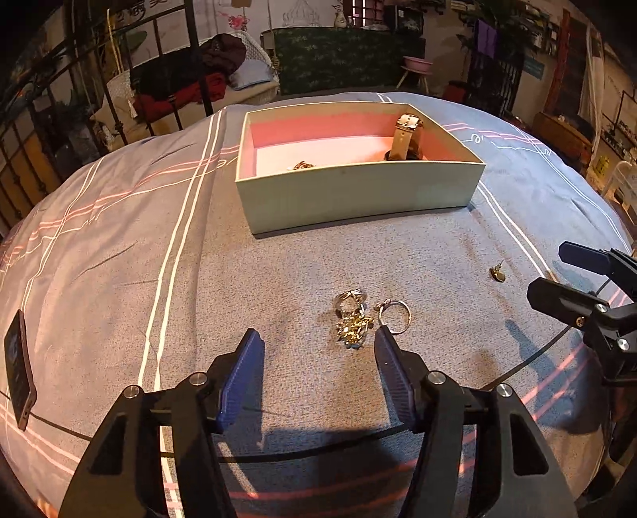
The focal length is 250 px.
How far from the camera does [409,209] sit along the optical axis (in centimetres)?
18.6

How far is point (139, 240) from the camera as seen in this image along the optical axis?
19.6 cm

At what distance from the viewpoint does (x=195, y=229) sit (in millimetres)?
198

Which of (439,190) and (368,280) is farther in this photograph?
(439,190)

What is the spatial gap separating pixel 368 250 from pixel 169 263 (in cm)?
15.8

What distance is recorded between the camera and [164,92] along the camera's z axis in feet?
2.992

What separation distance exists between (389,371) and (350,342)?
0.123ft

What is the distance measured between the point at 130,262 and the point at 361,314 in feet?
0.672

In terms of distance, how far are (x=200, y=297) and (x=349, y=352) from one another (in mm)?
101

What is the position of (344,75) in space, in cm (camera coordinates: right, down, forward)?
(26.8, -197.6, 192.4)

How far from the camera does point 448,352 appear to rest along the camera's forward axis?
0.117 meters

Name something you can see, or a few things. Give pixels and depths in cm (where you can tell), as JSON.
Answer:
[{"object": "thin silver ring", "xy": [394, 316]}, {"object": "dark phone", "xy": [18, 379]}, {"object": "shallow rectangular cardboard box", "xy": [358, 195], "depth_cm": 16.7}, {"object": "grey-blue bedspread", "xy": [120, 255], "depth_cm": 18.5}]

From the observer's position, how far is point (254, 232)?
0.177 m

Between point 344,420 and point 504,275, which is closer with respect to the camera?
point 344,420

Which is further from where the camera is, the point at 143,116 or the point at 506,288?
the point at 143,116

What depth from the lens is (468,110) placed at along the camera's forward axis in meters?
0.374

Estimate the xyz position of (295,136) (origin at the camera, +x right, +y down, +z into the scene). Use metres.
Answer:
(-0.027, -0.155, 0.258)

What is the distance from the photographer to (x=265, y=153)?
0.251 metres
